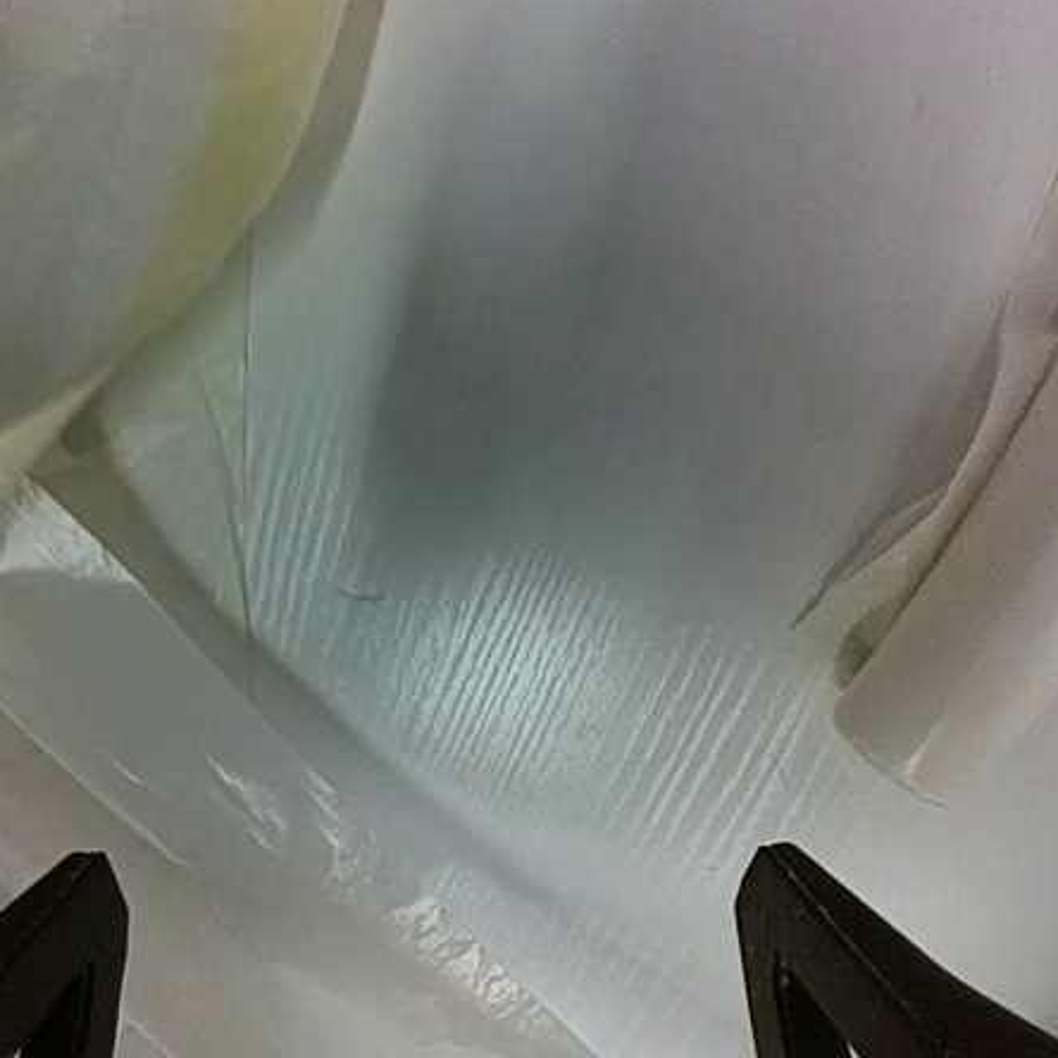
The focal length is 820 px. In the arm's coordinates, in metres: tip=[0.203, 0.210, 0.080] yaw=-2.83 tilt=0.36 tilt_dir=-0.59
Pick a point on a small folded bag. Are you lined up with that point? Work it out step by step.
Small folded bag: at (1049, 463)
Where the gripper would land: (520, 653)
Gap right in the image ≈ 0.117 m
Gap up in the image ≈ 0.045 m
Image right, in the arm's axes = (cos(yaw), sin(yaw)) = (cos(-2.83), sin(-2.83)) = (-0.952, -0.307)
Image up, in the arm's axes = (-sin(yaw), cos(yaw)) = (0.307, -0.952)
Move = gap right · image right + gap up · image up = 0.117 · (-0.952, -0.307) + 0.045 · (0.307, -0.952) = (-0.098, -0.079) m
New position = tip + move = (0.203, 0.210) + (-0.098, -0.079) = (0.105, 0.131) m
Length of the move = √((-0.098)² + (-0.079)²) = 0.126 m
Lined up (within 0.02 m)? 0.126 ≥ 0.02, so no
